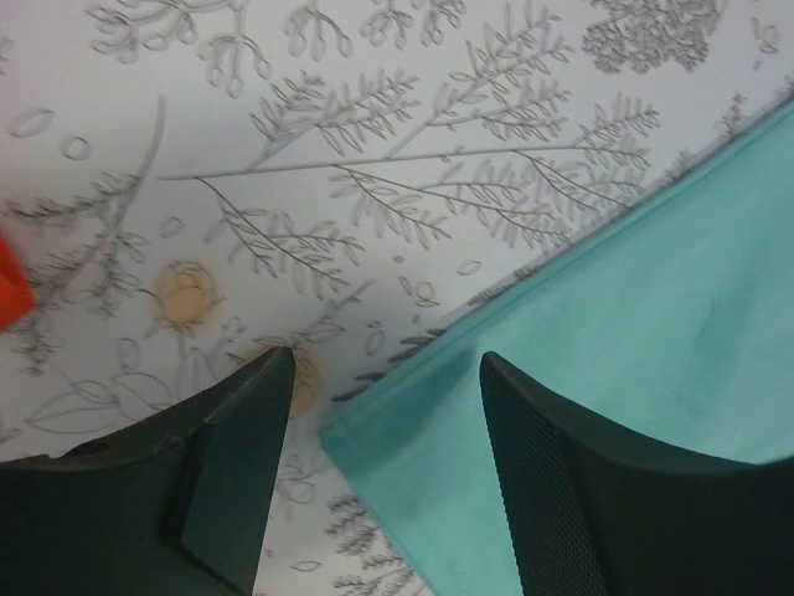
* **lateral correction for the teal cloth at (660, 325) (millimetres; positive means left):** -105
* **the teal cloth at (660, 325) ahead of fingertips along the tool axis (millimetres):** 30
